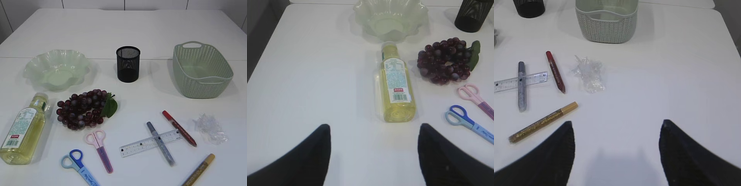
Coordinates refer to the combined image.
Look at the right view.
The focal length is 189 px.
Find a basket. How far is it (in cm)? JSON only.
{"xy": [607, 20], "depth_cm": 43.8}
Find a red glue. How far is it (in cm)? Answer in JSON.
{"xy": [555, 72], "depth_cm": 41.9}
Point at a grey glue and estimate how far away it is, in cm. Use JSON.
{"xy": [521, 85], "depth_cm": 39.2}
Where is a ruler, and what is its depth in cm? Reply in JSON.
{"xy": [536, 79], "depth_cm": 39.8}
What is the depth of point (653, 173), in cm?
31.6
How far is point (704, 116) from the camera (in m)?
0.388
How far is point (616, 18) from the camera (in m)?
0.441
